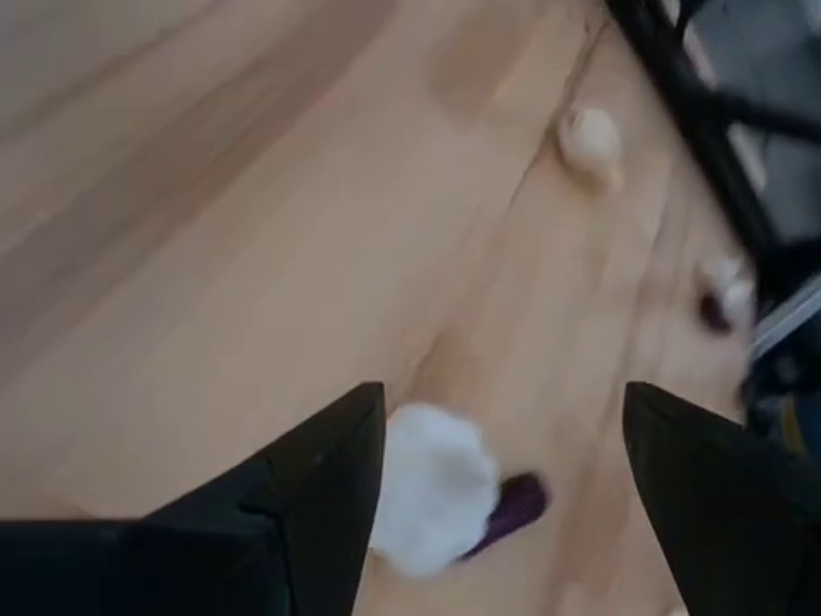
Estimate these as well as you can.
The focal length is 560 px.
Relative to my fingers, the whitish garlic bulb is on my right.
To face the whitish garlic bulb head-on, the arm should shift in its camera frame up.
The gripper's remaining advance to be level with the whitish garlic bulb is 28 centimeters.
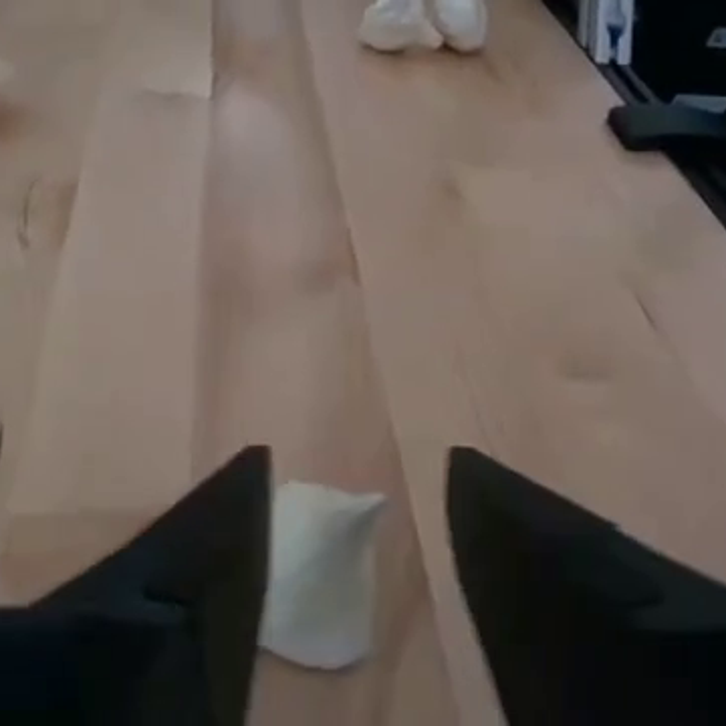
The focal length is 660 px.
To face the garlic bulb head-on, the arm should shift in its camera frame down.
The gripper's remaining advance to be level with the garlic bulb is 2 centimeters.
